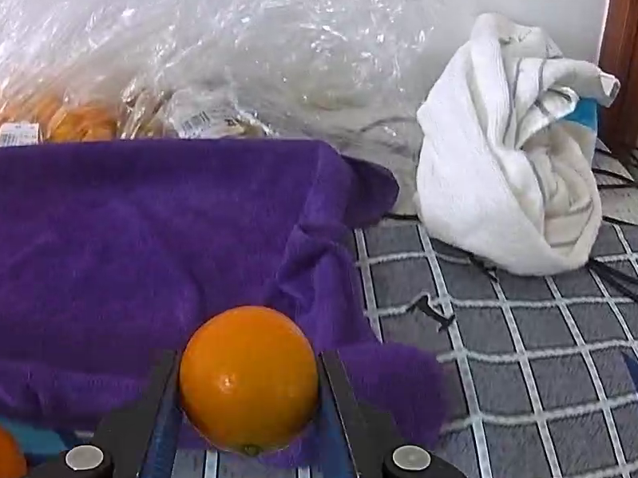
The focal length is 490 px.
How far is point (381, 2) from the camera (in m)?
0.326
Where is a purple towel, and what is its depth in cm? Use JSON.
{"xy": [22, 282], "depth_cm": 30.3}
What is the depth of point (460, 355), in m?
0.234
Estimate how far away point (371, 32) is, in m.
0.346
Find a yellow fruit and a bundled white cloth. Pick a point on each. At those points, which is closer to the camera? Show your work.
Yellow fruit: at (248, 368), depth ≈ 9.8 cm
Bundled white cloth: at (506, 188), depth ≈ 25.3 cm
Compare the depths: 9.8 < 25.3
Closer: yellow fruit
